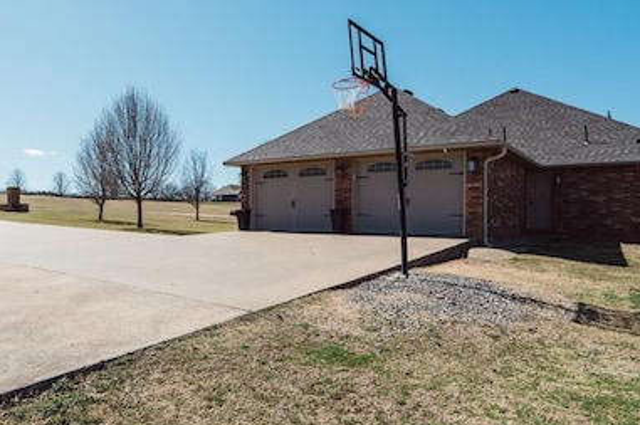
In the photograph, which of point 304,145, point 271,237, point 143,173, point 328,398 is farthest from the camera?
point 143,173

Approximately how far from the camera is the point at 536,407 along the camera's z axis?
3246 millimetres

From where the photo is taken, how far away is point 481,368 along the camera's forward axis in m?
3.83

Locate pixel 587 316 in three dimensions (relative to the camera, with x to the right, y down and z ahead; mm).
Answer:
(2976, 1209, 5765)

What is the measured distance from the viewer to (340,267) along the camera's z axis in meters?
7.61

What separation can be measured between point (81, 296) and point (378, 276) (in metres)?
4.31

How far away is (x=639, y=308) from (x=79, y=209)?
3761 cm

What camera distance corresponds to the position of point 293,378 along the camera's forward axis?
330cm

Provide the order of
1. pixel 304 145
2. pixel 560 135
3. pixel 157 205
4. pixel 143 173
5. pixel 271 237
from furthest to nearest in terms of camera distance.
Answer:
pixel 157 205 > pixel 143 173 > pixel 560 135 > pixel 304 145 > pixel 271 237

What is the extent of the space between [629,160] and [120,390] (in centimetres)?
1672

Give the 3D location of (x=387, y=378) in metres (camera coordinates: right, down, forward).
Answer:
(0.47, 1.24, 3.45)

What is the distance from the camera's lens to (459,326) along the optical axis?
4.89 m

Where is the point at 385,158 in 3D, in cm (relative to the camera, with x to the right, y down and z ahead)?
(178, -155, 1375)

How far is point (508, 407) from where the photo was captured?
10.5ft

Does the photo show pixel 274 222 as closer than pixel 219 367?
No

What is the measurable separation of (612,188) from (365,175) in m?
8.01

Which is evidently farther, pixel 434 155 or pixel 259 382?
pixel 434 155

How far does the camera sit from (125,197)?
79.6ft

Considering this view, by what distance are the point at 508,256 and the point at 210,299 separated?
307 inches

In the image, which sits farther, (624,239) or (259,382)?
(624,239)

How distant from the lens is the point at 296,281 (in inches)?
254

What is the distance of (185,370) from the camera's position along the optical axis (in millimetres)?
3249

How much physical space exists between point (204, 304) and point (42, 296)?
2.12 meters
